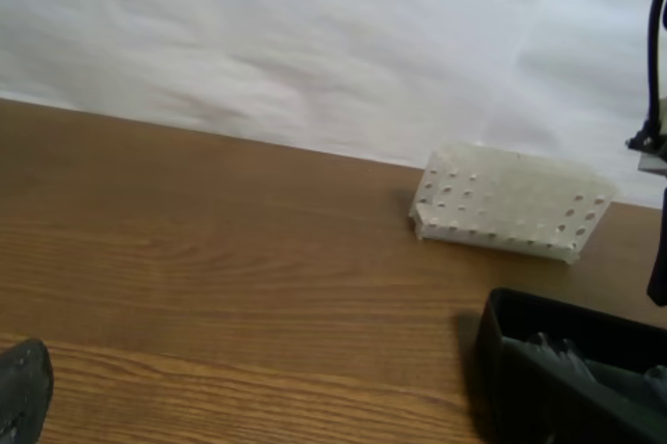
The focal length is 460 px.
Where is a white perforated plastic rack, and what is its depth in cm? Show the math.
Position in the image: (507, 200)
Edges: (419, 186), (600, 217)
Size in the image = √((600 - 419)² + (217 - 186)²) = 184 px
Actual size ≈ 18.7 cm
Distance = focal length · actual size / size in the image = 460 · 18.7 / 184 = 46.8 cm
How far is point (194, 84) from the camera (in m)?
0.608
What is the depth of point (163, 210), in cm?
45.2
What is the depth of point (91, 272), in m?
0.359
